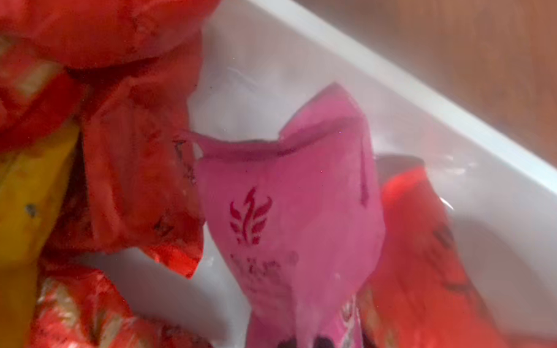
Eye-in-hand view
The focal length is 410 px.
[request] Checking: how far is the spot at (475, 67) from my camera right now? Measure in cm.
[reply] About 17.0 cm.
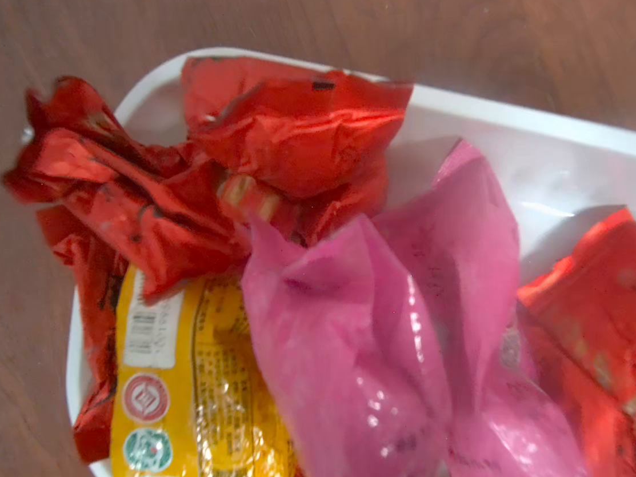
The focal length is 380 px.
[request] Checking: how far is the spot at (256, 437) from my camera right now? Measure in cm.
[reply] About 12.7 cm.
